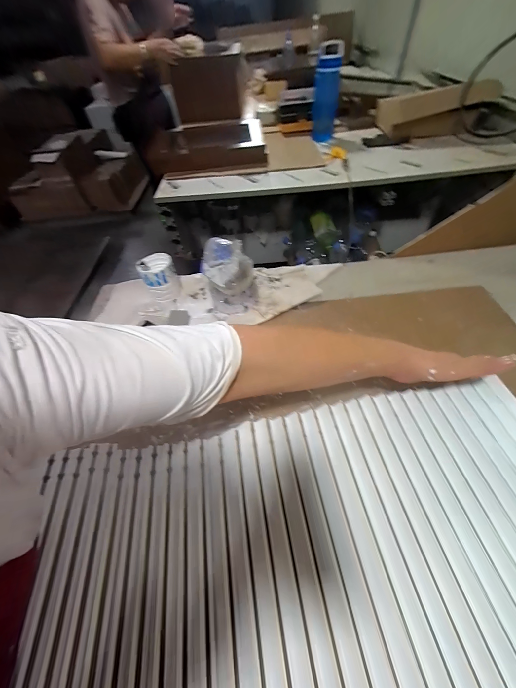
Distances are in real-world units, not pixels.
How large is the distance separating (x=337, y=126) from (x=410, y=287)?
3.975 feet

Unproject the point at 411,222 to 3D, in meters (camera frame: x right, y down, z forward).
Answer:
(0.793, -0.629, 1.328)

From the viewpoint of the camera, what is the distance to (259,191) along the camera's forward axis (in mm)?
988

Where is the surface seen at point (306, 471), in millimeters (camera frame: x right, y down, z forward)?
(61, 160, 322)

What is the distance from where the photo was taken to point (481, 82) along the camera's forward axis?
2.973 ft

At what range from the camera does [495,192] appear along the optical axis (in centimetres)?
53.8

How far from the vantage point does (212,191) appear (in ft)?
3.304

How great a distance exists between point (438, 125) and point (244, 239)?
97.6 cm

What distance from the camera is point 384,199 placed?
1000 mm

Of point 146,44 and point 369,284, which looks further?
point 146,44

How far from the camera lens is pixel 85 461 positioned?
13.20 inches

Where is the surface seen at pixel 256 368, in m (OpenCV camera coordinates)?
(-0.002, 0.023, 0.241)

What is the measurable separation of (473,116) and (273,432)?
4.818ft

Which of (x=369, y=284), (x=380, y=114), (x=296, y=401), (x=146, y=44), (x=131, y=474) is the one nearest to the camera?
(x=131, y=474)

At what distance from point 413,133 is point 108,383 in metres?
1.439

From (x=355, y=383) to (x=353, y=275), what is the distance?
283 mm

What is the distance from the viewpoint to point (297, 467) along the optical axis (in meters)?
0.325

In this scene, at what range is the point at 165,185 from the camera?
3.737 ft

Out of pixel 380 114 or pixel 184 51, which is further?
pixel 184 51

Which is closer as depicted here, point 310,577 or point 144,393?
point 144,393

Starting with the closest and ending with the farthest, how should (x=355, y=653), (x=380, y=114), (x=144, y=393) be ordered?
(x=144, y=393)
(x=355, y=653)
(x=380, y=114)

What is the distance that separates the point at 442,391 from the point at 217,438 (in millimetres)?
320

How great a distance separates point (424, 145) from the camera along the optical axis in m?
1.095
